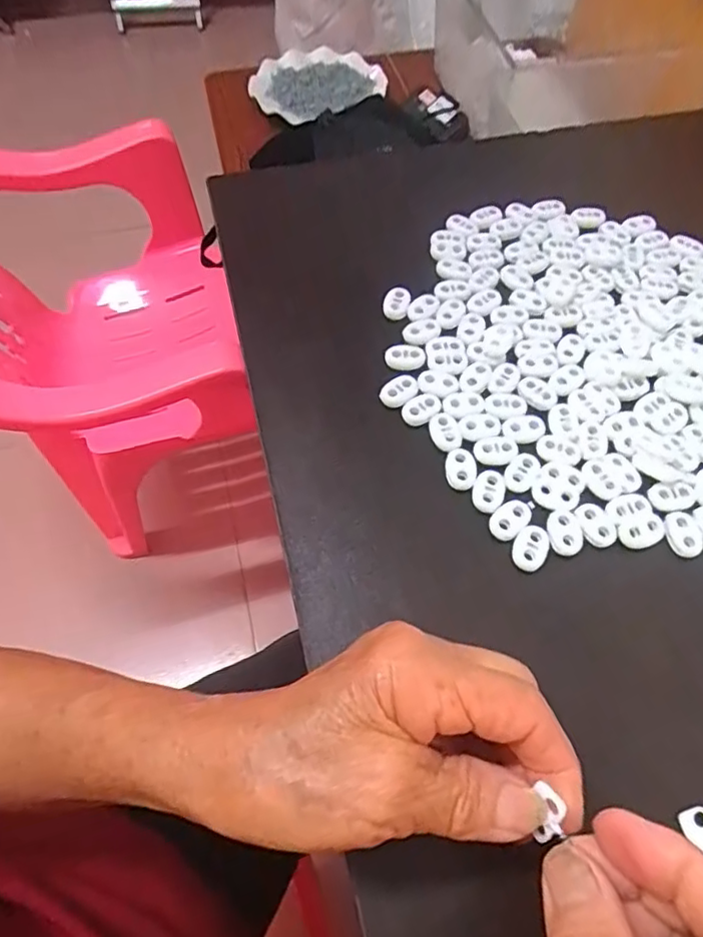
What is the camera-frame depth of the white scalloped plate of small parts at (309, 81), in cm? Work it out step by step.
Opposite edges: (257, 104), (377, 64)
Actual size across the view ≈ 17.8 cm
Apparent size = √((377 − 257)² + (104 − 64)²) = 126 px
Focal length ≈ 590 px
Depth = focal length × actual size / apparent size = 590 × 17.8 / 126 = 83.3 cm
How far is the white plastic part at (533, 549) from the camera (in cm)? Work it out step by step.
Opposite edges: (530, 525), (530, 573)
Actual size across the view ≈ 2.2 cm
Apparent size = 573 − 525 = 48 px
Depth = focal length × actual size / apparent size = 590 × 2.2 / 48 = 27.0 cm
